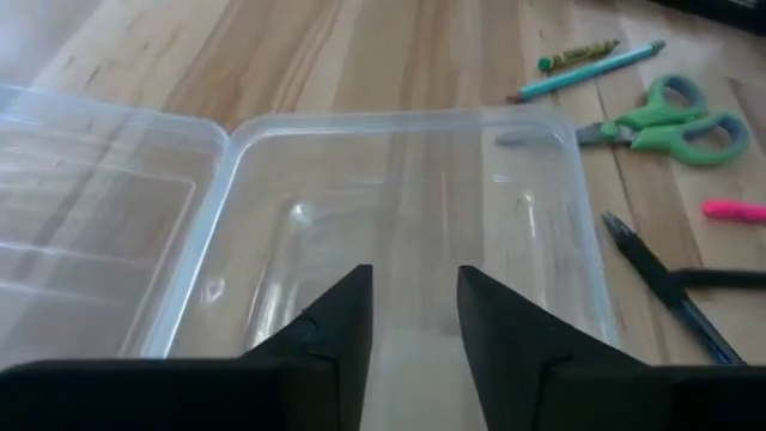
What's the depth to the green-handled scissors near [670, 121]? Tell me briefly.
Roughly 10.3 in.
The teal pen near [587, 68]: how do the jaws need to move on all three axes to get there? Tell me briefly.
About 5.3 in right, 2.5 in up and 8.0 in forward.
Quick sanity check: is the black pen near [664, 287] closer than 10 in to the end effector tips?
Yes
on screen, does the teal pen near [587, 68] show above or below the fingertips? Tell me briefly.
The teal pen near [587, 68] appears above the fingertips in the picture.
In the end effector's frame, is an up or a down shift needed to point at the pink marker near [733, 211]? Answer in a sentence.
To aim directly at the pink marker near [733, 211], the end effector must shift, in its own frame, down.
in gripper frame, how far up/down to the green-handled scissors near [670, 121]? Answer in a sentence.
The up/down move of the end effector in its own frame that lines it up with the green-handled scissors near [670, 121] is 1.1 in up.
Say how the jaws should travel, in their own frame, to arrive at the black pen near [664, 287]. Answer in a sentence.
The fingertips will meet the black pen near [664, 287] after a gripper-frame move of 5.1 in right, 1.7 in down and 2.9 in forward.
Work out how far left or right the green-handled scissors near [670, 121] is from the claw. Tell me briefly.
Should be 7.3 in right.
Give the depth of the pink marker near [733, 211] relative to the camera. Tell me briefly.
About 9.3 in.
